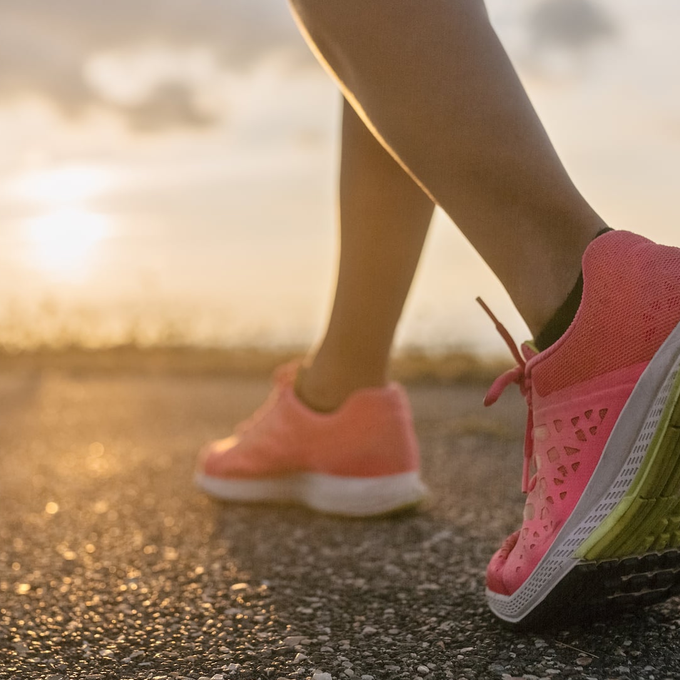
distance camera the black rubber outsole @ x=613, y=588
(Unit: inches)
It's about 26.1 inches away.

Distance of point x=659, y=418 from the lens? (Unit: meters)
It's 0.637 meters away.

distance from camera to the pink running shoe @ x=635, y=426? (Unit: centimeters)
65.1 centimeters or so.

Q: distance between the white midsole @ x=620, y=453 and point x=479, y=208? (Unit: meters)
Best guess: 0.153 meters.

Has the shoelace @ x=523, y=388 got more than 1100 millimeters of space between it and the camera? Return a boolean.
false

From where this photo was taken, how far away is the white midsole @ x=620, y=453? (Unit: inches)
25.9 inches or so.

